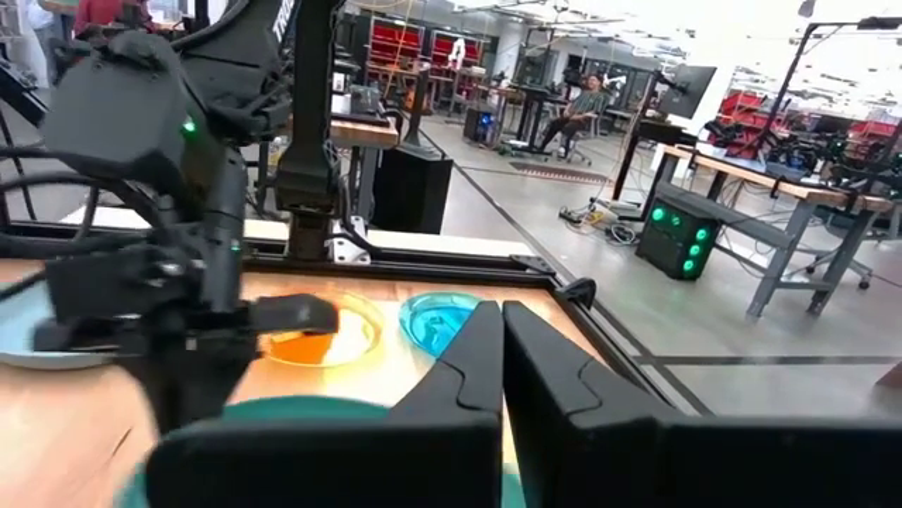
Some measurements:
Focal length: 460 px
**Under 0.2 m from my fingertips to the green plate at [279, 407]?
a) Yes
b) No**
b

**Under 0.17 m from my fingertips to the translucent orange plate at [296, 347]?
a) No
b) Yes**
a

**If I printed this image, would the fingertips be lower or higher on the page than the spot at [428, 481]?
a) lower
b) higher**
b

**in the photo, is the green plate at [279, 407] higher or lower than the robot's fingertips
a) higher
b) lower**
b

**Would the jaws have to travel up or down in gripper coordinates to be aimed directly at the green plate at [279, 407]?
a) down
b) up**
a

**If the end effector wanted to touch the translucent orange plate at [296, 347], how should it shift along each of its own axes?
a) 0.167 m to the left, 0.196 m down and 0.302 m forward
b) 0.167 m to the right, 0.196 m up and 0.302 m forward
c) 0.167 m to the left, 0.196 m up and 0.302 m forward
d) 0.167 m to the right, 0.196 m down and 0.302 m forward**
a

